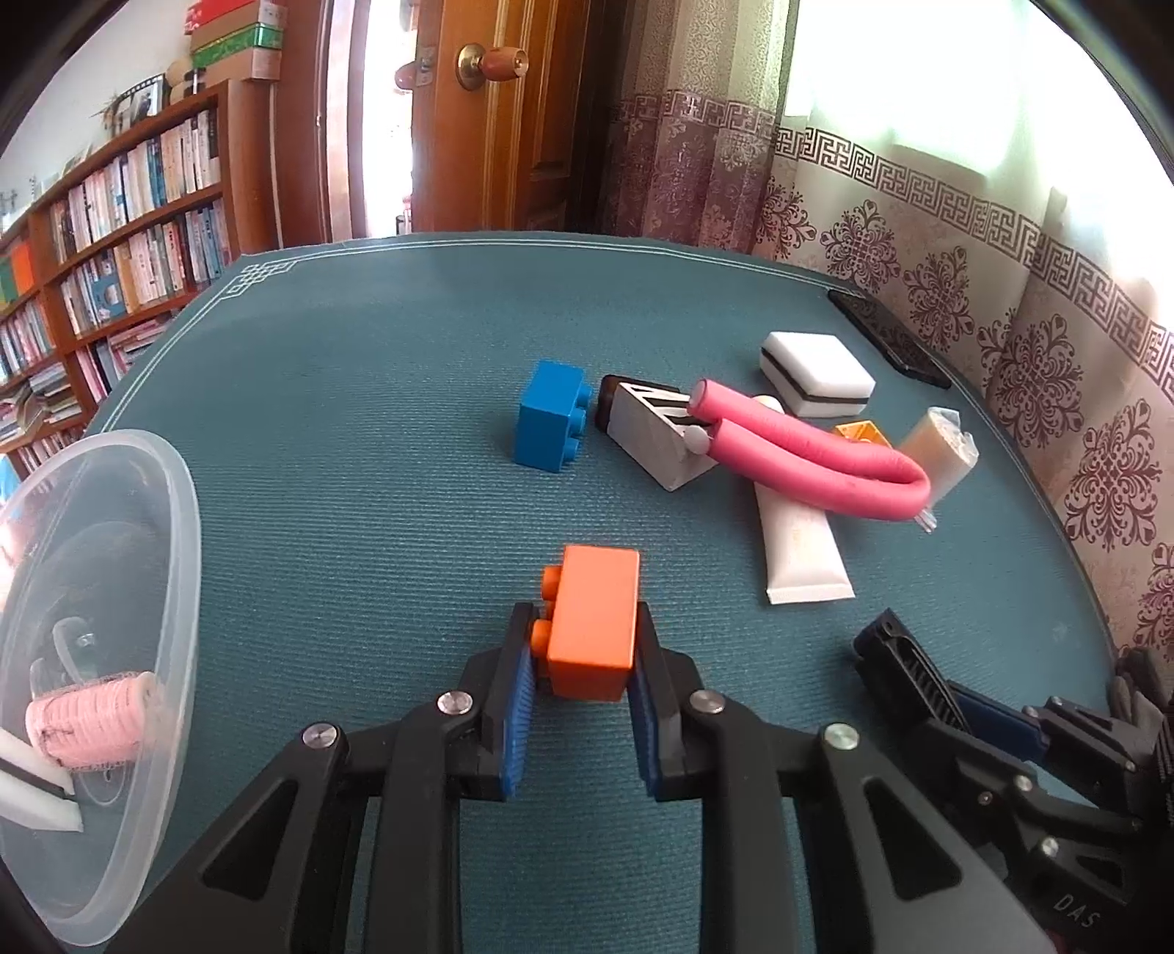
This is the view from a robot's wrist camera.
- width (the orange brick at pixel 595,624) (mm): 19
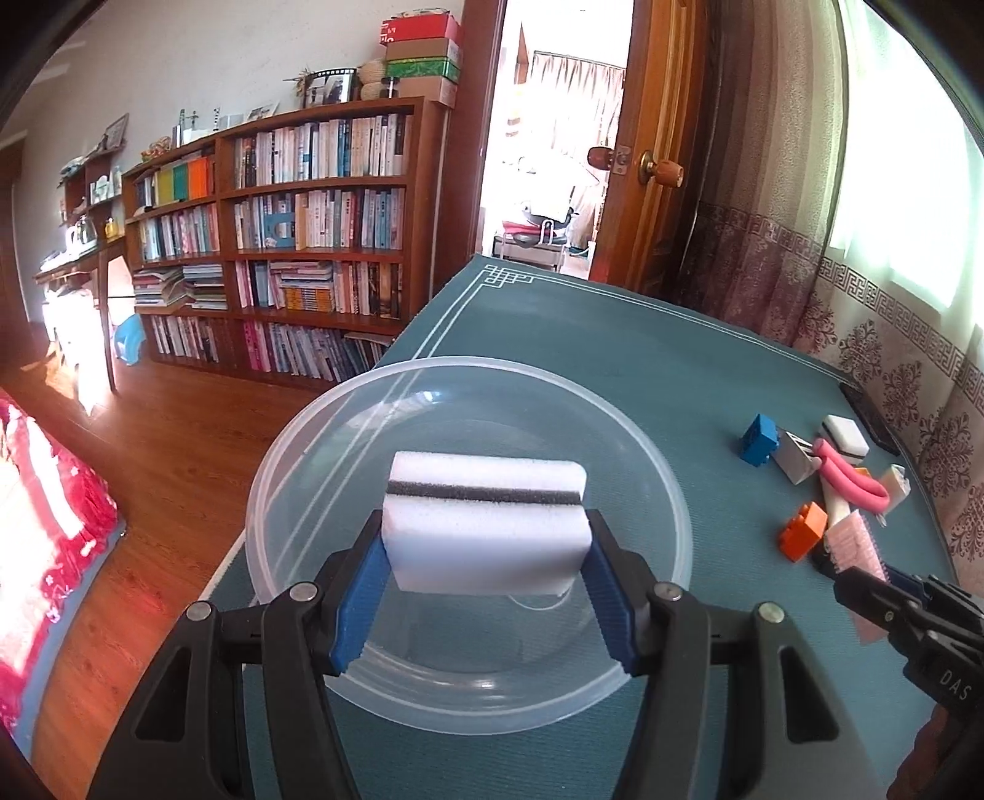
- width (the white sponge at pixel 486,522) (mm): 58
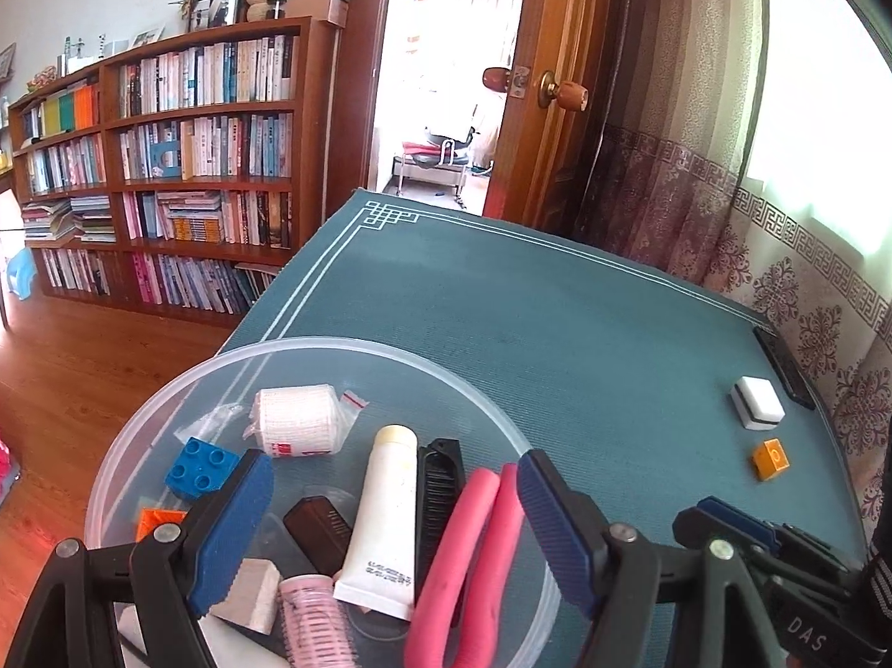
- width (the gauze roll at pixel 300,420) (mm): 36
